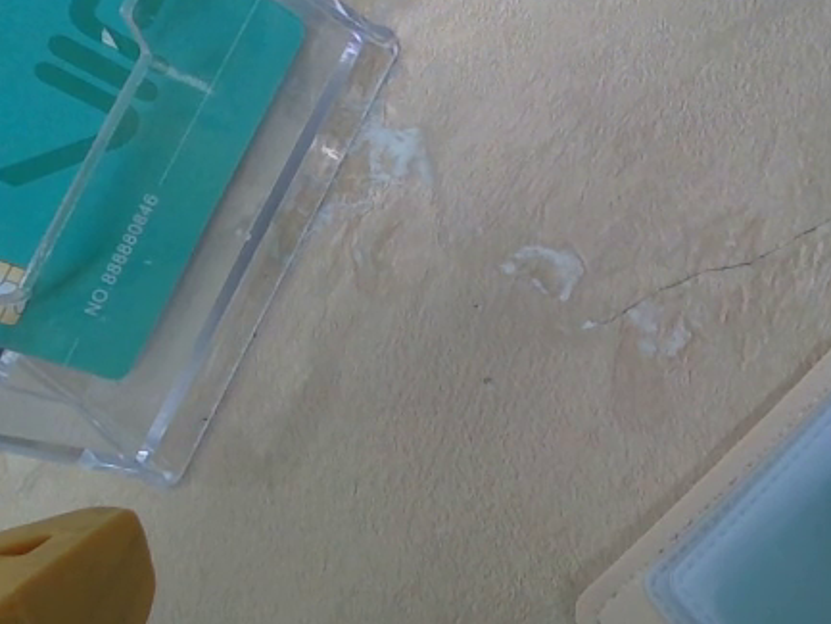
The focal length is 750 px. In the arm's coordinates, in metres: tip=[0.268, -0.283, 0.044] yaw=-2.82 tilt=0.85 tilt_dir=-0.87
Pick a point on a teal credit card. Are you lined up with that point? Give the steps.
Teal credit card: pixel (22, 75)
Going straight down, the gripper lands at: (582, 525)
Offset right in the image ≈ -0.091 m
Offset up in the image ≈ 0.077 m
Image right, in the arm's axes = (cos(yaw), sin(yaw)) = (cos(-2.82), sin(-2.82)) = (-0.949, -0.316)
Image up, in the arm's axes = (-sin(yaw), cos(yaw)) = (0.316, -0.949)
Move = offset right × image right + offset up × image up = -0.091 × (-0.949, -0.316) + 0.077 × (0.316, -0.949) = (0.111, -0.044) m
New position = tip + move = (0.268, -0.283) + (0.111, -0.044) = (0.379, -0.327) m
Distance to move = √(0.111² + (-0.044)²) = 0.119 m
Lined up (within 0.02 m)? 0.119 ≥ 0.02, so no
